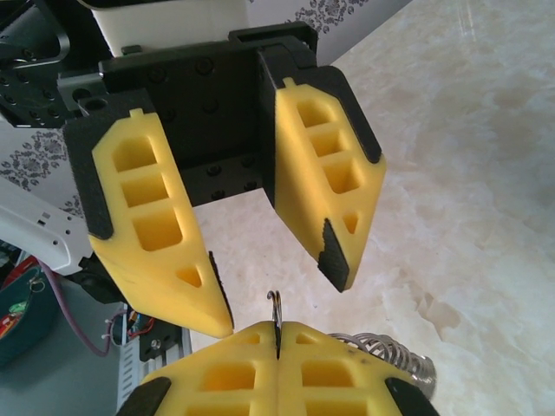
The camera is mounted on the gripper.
estimated 3D distance, the spot at (483, 55) to the spot at (264, 218): 15 inches
true distance the spot at (480, 24) to the spot at (155, 189): 23 inches
straight-line distance the spot at (264, 246) to the spot at (340, 376): 16 inches
viewer distance to the spot at (264, 246): 19 inches
measured depth of the spot at (483, 55): 18 inches
the spot at (126, 115) or the spot at (480, 24) nearer camera: the spot at (126, 115)
depth to the spot at (264, 218): 20 inches
